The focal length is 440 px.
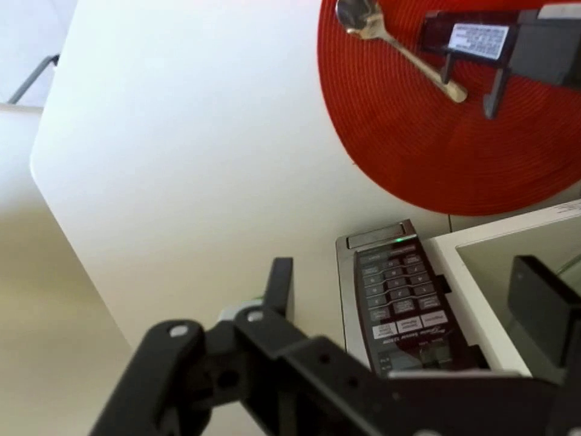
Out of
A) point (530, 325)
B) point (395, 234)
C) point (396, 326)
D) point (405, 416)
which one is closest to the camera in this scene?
point (405, 416)

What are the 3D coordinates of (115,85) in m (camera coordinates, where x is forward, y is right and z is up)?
(0.479, -0.181, 0.138)

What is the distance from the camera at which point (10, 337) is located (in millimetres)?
885

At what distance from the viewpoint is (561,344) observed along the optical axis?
4.89 inches

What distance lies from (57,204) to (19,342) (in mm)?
474

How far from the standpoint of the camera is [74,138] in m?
0.505

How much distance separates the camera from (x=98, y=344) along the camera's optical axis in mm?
839

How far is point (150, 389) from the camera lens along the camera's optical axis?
0.092 meters

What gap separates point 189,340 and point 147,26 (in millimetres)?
425

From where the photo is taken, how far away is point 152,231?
1.794 ft

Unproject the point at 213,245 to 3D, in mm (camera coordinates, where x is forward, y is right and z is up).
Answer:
(551, -94, -34)

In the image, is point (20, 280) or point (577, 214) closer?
point (577, 214)

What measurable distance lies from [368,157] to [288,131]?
9.3 centimetres

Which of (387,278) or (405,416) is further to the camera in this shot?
(387,278)

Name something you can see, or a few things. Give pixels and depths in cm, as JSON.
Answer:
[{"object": "control panel", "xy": [400, 290], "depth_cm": 38.6}]

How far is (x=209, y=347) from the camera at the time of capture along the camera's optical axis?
114mm

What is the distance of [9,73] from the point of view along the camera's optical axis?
3.638ft

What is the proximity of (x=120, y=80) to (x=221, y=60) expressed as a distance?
10.8 centimetres
